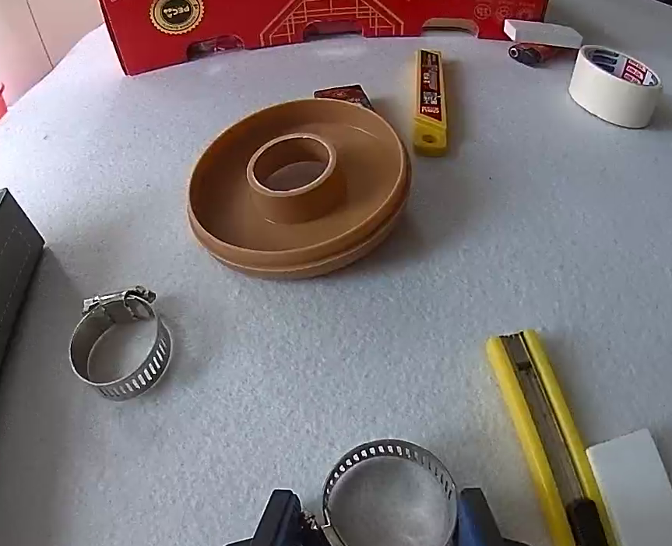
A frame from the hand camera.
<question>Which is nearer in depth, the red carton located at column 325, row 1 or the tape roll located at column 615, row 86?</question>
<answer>tape roll</answer>
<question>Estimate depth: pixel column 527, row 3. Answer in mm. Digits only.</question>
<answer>274</answer>
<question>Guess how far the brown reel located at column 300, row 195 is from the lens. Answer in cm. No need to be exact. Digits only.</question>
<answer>16</answer>
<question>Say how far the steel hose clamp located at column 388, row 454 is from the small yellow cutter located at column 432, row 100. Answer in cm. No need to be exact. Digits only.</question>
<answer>17</answer>
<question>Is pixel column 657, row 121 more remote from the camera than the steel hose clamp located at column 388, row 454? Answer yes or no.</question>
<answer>yes</answer>
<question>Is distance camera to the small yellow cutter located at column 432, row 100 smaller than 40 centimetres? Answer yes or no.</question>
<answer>yes</answer>
